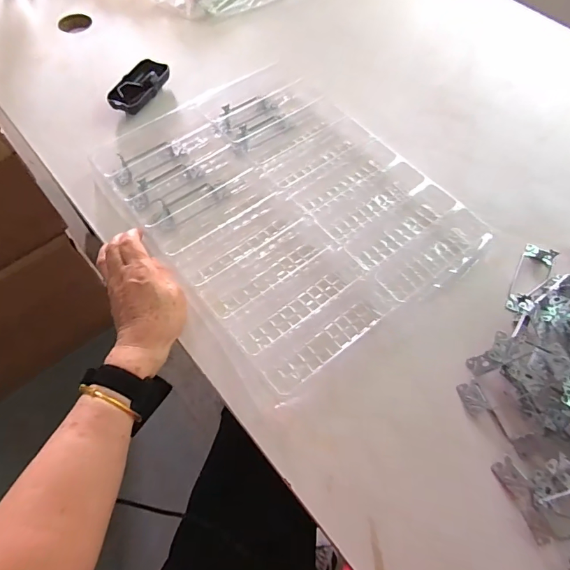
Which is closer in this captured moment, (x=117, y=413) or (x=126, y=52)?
(x=117, y=413)

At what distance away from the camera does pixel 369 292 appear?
0.481 meters

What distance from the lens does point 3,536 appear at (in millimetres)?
319

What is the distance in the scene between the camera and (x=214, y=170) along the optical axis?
57.2 cm

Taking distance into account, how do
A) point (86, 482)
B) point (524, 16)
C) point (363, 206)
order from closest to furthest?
point (86, 482), point (363, 206), point (524, 16)

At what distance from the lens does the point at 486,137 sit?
24.83 inches

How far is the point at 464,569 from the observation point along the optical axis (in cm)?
36.4

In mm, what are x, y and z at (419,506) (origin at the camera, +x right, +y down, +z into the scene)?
(128, 211, 386)

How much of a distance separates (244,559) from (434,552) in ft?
0.709

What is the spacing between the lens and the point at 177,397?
113.7cm

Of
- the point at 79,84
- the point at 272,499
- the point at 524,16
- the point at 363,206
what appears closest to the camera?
the point at 272,499

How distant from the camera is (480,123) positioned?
25.21 inches

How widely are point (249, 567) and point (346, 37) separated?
81.9cm

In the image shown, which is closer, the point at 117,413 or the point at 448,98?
the point at 117,413

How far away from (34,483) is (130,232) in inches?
10.46

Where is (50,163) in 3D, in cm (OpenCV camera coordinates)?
(-33.1, -17.1, 57.4)

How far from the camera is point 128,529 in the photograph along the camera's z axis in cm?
86.9

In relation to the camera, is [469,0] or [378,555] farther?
[469,0]

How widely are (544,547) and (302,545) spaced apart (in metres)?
0.240

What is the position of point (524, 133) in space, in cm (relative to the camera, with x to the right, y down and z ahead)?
(37.8, -24.0, 64.2)

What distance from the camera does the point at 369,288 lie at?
48.2cm

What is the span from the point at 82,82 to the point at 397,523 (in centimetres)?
75.0

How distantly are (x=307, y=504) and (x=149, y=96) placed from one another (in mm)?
593
